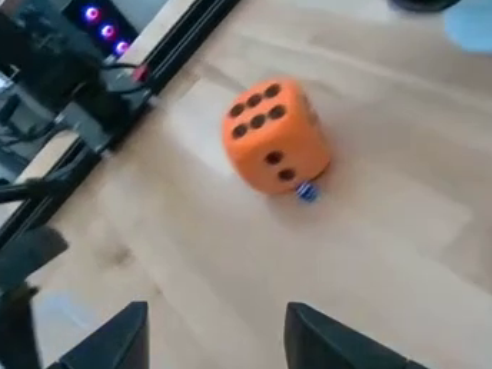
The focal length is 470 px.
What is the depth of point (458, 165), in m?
0.38
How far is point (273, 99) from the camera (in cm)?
42.5
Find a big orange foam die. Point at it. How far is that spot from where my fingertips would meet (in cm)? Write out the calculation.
Where the fingertips would meet: at (224, 322), depth ~ 10.9 cm
Big orange foam die: at (275, 143), depth ~ 41.6 cm
Forward = object depth - fingertip depth = 41.6 - 10.9 = 30.7 cm
Right of the fingertips ~ 7.5 cm
Down from the fingertips ~ -10.8 cm
Total distance = sqrt(forward**2 + right**2 + down**2) = sqrt(30.7**2 + 7.5**2 + (-10.8)**2) = 33.4 cm
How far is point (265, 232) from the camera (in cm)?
46.6
